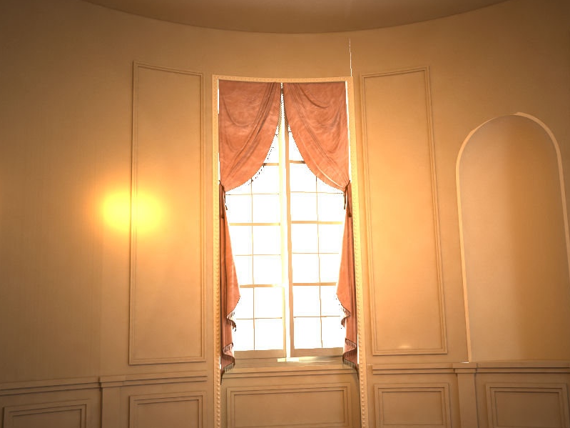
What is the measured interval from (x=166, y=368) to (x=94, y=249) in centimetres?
123

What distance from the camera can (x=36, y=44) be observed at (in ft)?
18.3

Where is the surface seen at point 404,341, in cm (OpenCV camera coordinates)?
(112, 120, 590)

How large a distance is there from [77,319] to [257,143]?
2.36 metres

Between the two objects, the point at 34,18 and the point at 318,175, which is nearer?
the point at 34,18

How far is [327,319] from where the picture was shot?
20.4 feet

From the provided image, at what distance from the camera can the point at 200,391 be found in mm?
5764

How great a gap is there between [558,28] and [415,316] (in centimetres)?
292

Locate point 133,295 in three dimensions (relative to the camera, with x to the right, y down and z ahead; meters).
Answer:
(-1.35, 0.73, 5.67)

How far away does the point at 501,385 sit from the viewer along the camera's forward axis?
5478mm

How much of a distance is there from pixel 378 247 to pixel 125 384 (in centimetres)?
263

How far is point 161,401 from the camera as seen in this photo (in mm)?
5626

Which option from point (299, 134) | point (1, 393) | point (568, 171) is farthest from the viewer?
point (299, 134)

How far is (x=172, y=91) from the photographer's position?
622 centimetres

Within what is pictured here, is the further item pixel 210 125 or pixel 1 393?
pixel 210 125

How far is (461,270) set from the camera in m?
5.83

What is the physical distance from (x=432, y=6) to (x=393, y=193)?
1.84 m

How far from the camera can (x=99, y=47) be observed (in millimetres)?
5946

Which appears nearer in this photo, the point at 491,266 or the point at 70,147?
the point at 70,147

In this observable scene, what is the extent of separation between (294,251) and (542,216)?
2.41m

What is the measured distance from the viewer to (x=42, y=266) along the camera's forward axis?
5288 mm

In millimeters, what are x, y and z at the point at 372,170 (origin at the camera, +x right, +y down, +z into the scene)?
(872, -431, 6265)

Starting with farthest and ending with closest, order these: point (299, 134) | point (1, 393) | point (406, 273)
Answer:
point (299, 134), point (406, 273), point (1, 393)
